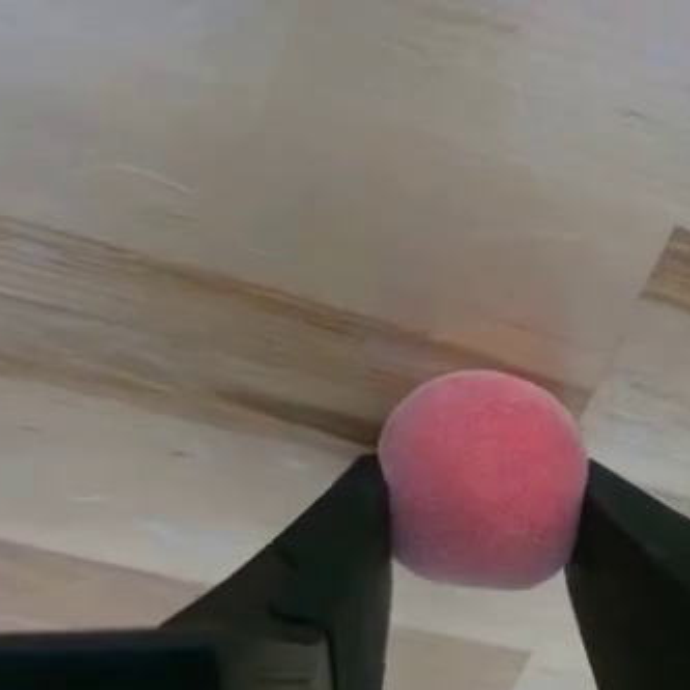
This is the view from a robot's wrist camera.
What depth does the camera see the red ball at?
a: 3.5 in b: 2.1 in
a
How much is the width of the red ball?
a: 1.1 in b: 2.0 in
a
